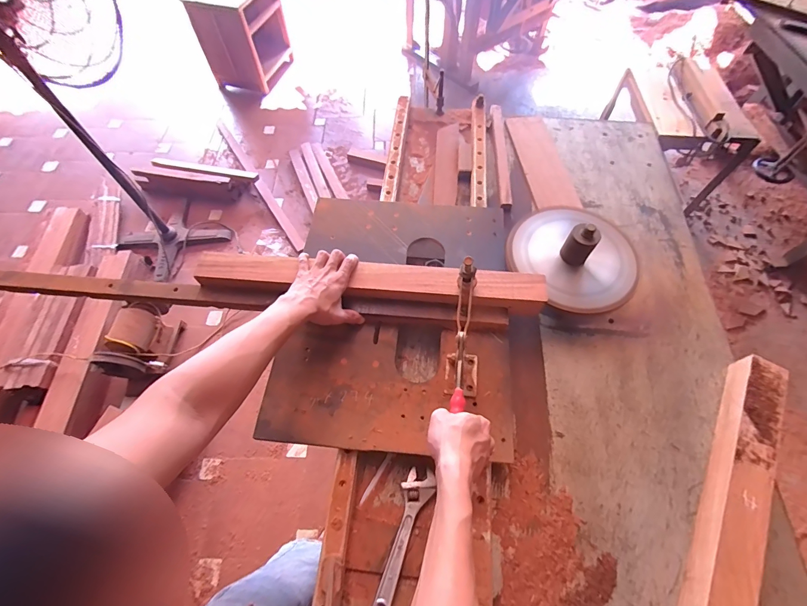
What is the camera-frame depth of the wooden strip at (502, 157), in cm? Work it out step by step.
Opposite edges: (494, 105), (507, 209)
True size across the line of sight ≈ 26.3 cm
Size in the image = √((507 − 494)² + (209 − 105)²) = 105 px
Focal length ≈ 370 px
Depth = focal length × true size ÷ size in the image = 370 × 26.3 ÷ 105 = 92.7 cm
